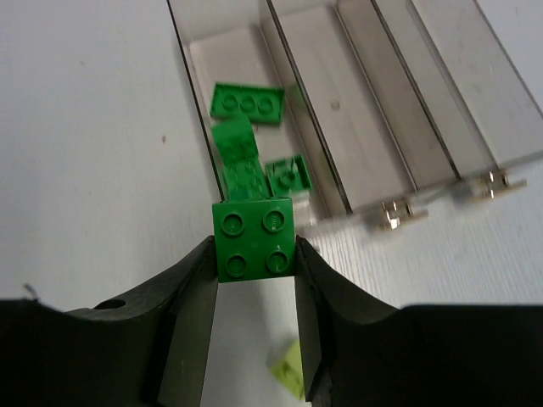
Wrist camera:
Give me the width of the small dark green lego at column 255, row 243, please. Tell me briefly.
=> The small dark green lego at column 255, row 243 is approximately 3.1 centimeters in width.
